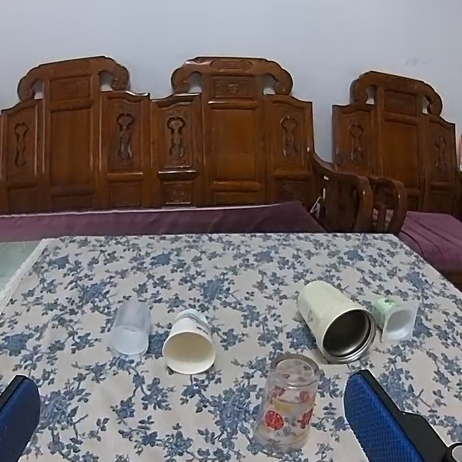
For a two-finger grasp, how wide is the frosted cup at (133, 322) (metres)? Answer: 0.055 m.
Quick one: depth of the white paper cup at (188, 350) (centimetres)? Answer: 50.2 cm.
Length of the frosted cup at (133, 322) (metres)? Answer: 0.089 m.
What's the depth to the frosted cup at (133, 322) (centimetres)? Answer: 54.1 cm.
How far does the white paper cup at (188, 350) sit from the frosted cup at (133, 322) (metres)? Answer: 0.095 m.
